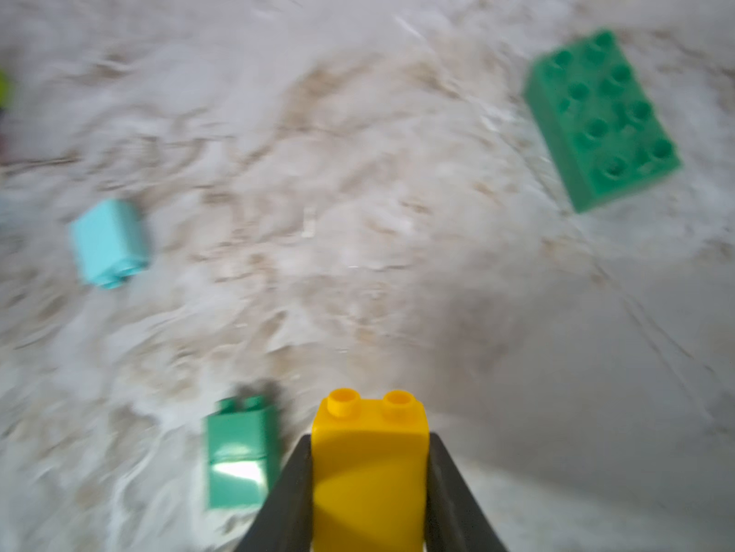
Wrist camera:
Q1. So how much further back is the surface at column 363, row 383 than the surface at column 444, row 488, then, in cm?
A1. 7.8

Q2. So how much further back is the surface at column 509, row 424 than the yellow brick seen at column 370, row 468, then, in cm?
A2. 5.8

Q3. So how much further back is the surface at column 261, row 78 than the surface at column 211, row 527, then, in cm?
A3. 3.1

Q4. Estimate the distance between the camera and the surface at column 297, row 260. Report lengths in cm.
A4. 16.7

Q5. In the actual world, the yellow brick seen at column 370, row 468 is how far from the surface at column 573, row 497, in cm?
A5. 10.4

